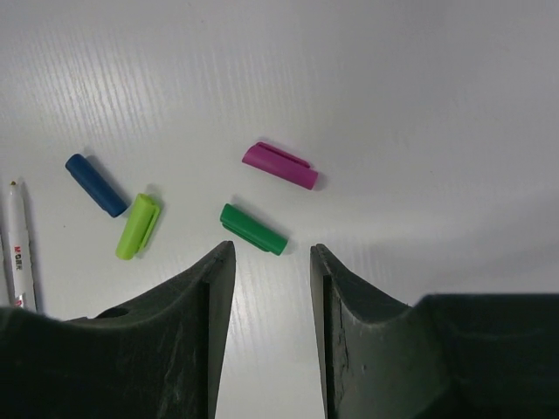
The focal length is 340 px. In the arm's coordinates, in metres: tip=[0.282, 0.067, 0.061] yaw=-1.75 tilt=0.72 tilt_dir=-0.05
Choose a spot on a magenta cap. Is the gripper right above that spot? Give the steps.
Magenta cap: pixel (263, 156)
Going straight down, the gripper lands at: (291, 220)
Error right in the image ≈ -0.015 m
Error up in the image ≈ 0.037 m
Image right, in the arm's axes = (cos(yaw), sin(yaw)) = (cos(-1.75), sin(-1.75)) = (-0.178, -0.984)
Image up, in the arm's axes = (-sin(yaw), cos(yaw)) = (0.984, -0.178)
Move = error right × image right + error up × image up = -0.015 × (-0.178, -0.984) + 0.037 × (0.984, -0.178) = (0.039, 0.008) m
Goal = tip + move = (0.282, 0.067) + (0.039, 0.008) = (0.321, 0.075) m
Length of the move = √(0.039² + 0.008²) = 0.040 m
Lined up (within 0.02 m)? 0.040 ≥ 0.02, so no
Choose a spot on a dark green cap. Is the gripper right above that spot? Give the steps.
Dark green cap: pixel (239, 223)
Going straight down, the gripper lands at: (291, 220)
Error right in the image ≈ -0.028 m
Error up in the image ≈ 0.000 m
Image right, in the arm's axes = (cos(yaw), sin(yaw)) = (cos(-1.75), sin(-1.75)) = (-0.178, -0.984)
Image up, in the arm's axes = (-sin(yaw), cos(yaw)) = (0.984, -0.178)
Move = error right × image right + error up × image up = -0.028 × (-0.178, -0.984) + 0.000 × (0.984, -0.178) = (0.005, 0.028) m
Goal = tip + move = (0.282, 0.067) + (0.005, 0.028) = (0.287, 0.095) m
Length of the move = √(0.005² + 0.028²) = 0.028 m
Lined up (within 0.02 m)? 0.028 ≥ 0.02, so no
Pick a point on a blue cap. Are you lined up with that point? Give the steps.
Blue cap: pixel (79, 166)
Going straight down, the gripper lands at: (291, 220)
Error right in the image ≈ -0.124 m
Error up in the image ≈ 0.031 m
Image right, in the arm's axes = (cos(yaw), sin(yaw)) = (cos(-1.75), sin(-1.75)) = (-0.178, -0.984)
Image up, in the arm's axes = (-sin(yaw), cos(yaw)) = (0.984, -0.178)
Move = error right × image right + error up × image up = -0.124 × (-0.178, -0.984) + 0.031 × (0.984, -0.178) = (0.053, 0.116) m
Goal = tip + move = (0.282, 0.067) + (0.053, 0.116) = (0.335, 0.183) m
Length of the move = √(0.053² + 0.116²) = 0.128 m
Lined up (within 0.02 m)? 0.128 ≥ 0.02, so no
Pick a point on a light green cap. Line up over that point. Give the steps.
Light green cap: pixel (142, 220)
Going straight down, the gripper lands at: (291, 220)
Error right in the image ≈ -0.087 m
Error up in the image ≈ -0.001 m
Image right, in the arm's axes = (cos(yaw), sin(yaw)) = (cos(-1.75), sin(-1.75)) = (-0.178, -0.984)
Image up, in the arm's axes = (-sin(yaw), cos(yaw)) = (0.984, -0.178)
Move = error right × image right + error up × image up = -0.087 × (-0.178, -0.984) + (-0.001) × (0.984, -0.178) = (0.015, 0.086) m
Goal = tip + move = (0.282, 0.067) + (0.015, 0.086) = (0.297, 0.153) m
Length of the move = √(0.015² + 0.086²) = 0.087 m
Lined up to begin with (within 0.02 m)? 0.087 ≥ 0.02, so no
